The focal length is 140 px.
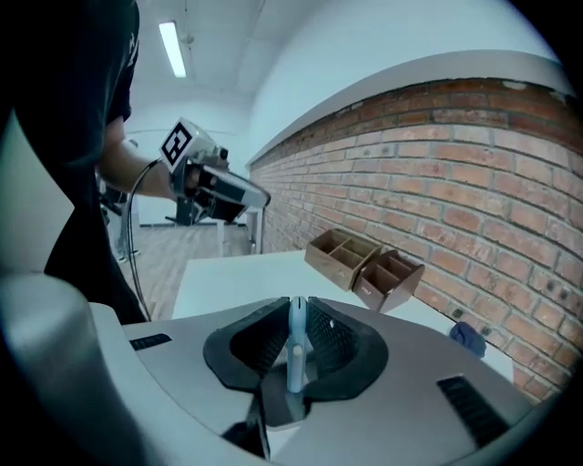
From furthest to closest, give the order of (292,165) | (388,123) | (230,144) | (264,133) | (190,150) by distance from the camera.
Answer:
(230,144), (264,133), (292,165), (388,123), (190,150)

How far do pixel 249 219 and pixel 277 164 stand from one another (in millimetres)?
1763

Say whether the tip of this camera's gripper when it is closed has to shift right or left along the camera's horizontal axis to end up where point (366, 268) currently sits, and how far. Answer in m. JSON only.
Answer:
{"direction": "right", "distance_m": 0.192}

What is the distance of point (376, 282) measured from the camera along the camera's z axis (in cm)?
32.3

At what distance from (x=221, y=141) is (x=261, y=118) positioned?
1.71 meters

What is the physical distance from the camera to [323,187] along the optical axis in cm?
71.7

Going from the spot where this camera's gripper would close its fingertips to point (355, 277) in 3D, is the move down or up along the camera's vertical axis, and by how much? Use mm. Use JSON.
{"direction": "down", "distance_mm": 69}

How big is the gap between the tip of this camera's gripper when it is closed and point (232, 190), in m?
0.15

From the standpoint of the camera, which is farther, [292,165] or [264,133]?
[264,133]

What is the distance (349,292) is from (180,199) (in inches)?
16.95

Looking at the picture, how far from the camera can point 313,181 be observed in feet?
2.62

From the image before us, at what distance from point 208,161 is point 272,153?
154.5cm

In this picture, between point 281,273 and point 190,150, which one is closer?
point 190,150

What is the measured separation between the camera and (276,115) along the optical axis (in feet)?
3.23

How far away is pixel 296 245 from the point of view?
1.01 metres

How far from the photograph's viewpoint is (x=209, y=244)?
6.806ft

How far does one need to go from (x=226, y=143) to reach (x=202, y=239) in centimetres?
218.2

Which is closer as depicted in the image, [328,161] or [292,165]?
[328,161]

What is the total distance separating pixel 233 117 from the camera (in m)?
2.42

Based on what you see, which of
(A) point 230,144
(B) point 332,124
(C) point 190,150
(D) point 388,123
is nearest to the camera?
(C) point 190,150

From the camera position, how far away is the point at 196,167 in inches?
6.40

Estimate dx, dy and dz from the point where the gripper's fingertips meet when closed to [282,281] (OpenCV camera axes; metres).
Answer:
(-0.028, 0.085, 0.258)

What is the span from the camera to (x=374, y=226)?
18.29 inches

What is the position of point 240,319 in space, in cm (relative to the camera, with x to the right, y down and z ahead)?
(-2.9, 4.8, 6.4)

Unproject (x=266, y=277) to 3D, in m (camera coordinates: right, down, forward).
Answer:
(-0.083, 0.129, 0.374)

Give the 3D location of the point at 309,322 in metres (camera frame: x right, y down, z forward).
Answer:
(0.011, 0.070, 0.094)

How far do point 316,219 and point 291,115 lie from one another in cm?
70.5
